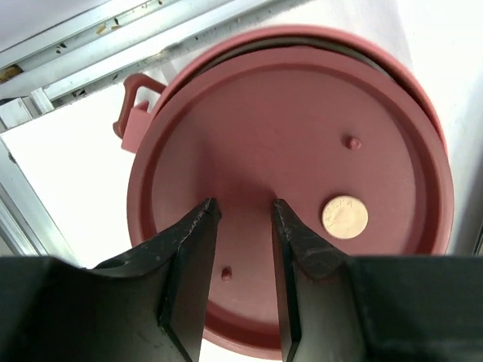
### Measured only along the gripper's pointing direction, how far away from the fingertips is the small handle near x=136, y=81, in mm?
61 millimetres.

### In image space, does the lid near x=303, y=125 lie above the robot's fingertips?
Yes.

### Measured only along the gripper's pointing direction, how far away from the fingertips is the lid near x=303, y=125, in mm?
20 millimetres.

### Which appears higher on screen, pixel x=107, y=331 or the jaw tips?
The jaw tips.

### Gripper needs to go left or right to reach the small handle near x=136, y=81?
Left.

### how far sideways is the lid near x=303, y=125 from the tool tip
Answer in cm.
Right: 2.6 centimetres.

